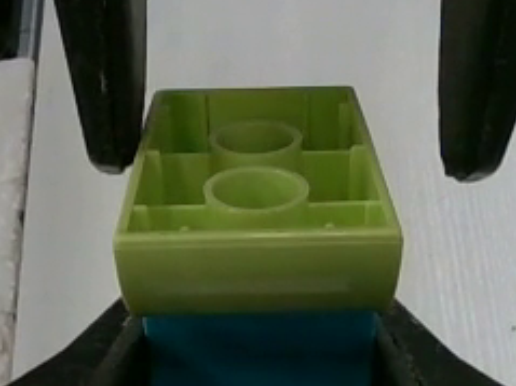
For the lime green brick, the width is 3.1 cm.
The lime green brick is at a depth of 10.8 cm.
